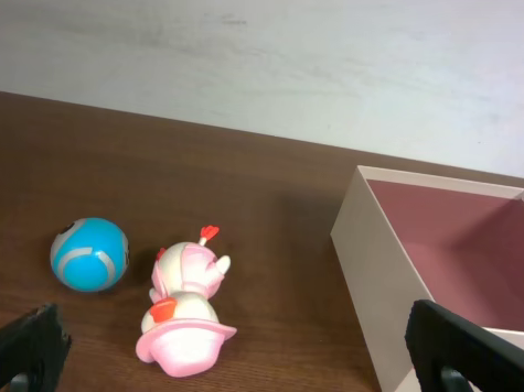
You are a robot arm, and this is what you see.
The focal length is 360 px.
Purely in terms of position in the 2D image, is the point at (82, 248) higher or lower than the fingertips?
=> higher
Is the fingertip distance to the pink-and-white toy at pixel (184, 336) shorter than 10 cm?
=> no
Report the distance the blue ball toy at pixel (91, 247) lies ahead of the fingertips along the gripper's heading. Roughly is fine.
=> 15 cm
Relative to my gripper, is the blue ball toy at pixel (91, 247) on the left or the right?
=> left
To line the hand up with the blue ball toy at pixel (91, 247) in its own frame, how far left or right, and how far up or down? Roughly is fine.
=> 11 cm left, 8 cm down
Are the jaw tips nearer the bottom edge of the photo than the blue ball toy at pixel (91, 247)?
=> yes
